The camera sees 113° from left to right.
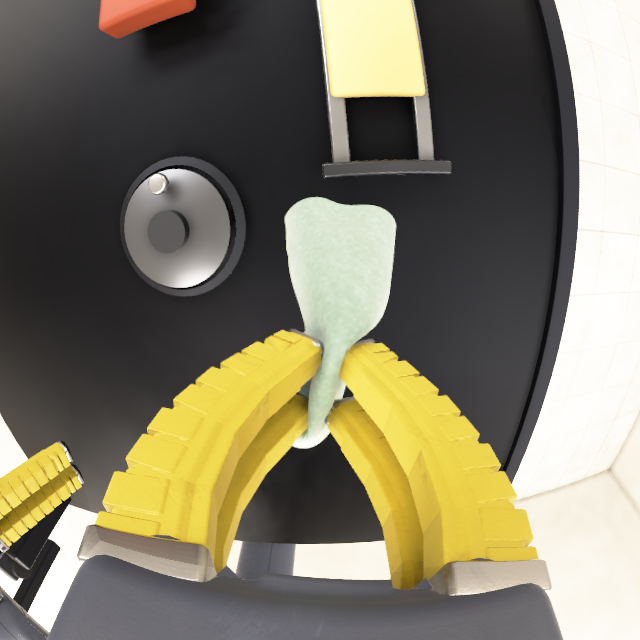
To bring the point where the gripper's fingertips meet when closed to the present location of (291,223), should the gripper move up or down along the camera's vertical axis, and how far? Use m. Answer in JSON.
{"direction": "up", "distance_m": 0.082}

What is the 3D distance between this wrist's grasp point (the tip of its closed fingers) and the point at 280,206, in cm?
25.6

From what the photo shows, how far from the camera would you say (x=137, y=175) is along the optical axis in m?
0.33

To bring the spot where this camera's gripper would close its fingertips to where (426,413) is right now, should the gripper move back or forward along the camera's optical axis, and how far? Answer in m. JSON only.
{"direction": "back", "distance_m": 0.049}

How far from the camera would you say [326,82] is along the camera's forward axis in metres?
0.27

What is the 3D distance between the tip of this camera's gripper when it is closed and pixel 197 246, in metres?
0.26

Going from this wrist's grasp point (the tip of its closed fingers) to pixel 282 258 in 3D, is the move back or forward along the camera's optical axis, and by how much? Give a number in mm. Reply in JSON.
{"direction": "forward", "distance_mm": 223}

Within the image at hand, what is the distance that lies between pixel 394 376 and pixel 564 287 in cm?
39.2

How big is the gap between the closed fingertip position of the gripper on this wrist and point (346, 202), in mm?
252

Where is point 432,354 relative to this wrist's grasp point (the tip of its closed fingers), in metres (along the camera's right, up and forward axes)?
(0.146, -0.017, 0.266)

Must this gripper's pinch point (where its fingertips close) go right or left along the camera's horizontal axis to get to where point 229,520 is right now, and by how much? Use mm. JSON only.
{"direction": "left", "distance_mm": 29}

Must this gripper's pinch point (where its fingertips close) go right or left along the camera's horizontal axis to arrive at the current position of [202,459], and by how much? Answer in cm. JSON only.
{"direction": "left", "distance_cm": 3.0}

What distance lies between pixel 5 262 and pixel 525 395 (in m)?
0.90

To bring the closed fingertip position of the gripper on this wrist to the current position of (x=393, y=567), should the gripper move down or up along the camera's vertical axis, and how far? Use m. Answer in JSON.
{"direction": "down", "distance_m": 0.049}

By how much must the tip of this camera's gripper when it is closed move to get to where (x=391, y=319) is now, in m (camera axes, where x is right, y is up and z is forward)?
(0.085, 0.029, 0.249)

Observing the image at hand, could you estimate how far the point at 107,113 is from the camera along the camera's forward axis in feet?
0.96

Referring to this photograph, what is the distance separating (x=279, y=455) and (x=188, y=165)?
323mm

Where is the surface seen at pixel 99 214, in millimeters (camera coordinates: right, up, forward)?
(-291, 139, 346)

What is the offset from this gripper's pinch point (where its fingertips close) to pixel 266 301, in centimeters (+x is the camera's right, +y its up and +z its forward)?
(-6.7, 5.0, 24.4)

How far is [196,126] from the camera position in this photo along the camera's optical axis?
0.31 metres
